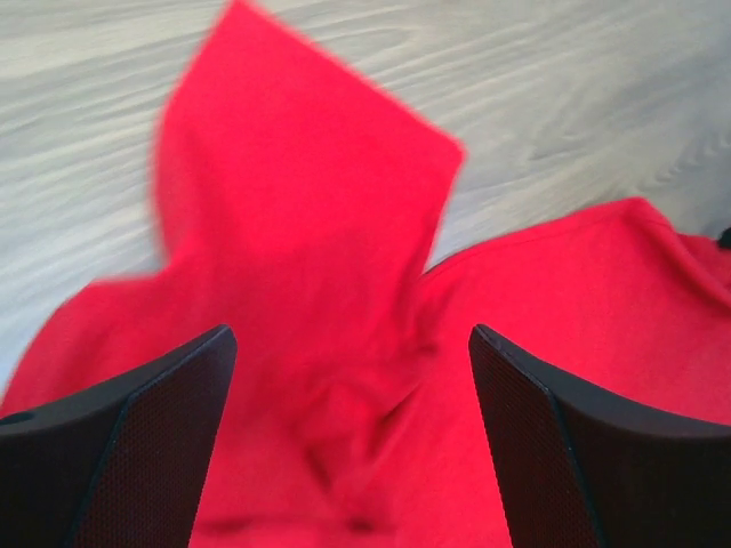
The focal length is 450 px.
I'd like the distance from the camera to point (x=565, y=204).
317 mm.

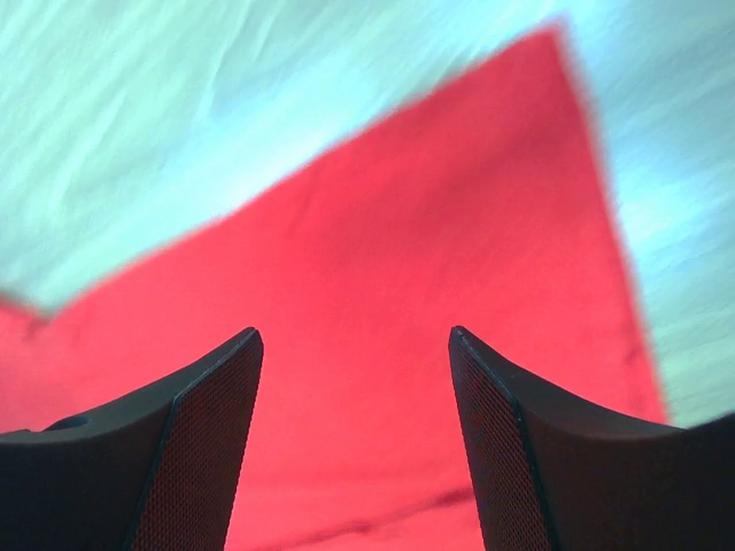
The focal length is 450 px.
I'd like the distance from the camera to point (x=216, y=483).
106 mm.

